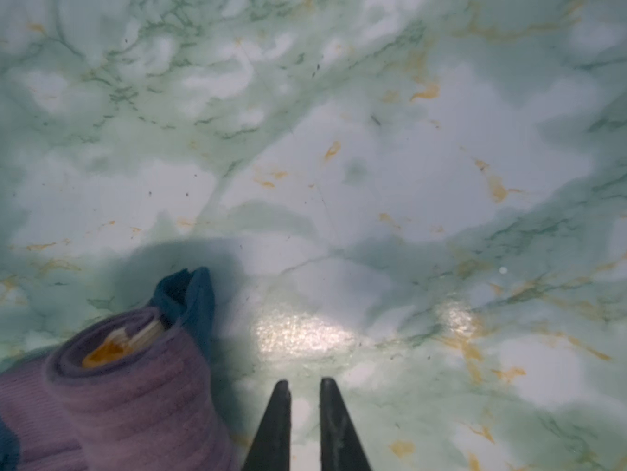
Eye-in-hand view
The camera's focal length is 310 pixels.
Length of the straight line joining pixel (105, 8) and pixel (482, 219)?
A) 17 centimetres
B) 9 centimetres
A
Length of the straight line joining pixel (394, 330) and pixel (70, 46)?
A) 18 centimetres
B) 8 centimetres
A
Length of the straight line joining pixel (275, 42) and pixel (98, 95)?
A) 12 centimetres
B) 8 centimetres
B
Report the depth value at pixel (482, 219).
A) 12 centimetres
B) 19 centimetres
A
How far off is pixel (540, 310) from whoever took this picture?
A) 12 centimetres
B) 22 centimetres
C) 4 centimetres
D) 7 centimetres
A
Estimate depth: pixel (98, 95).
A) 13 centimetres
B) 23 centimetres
A
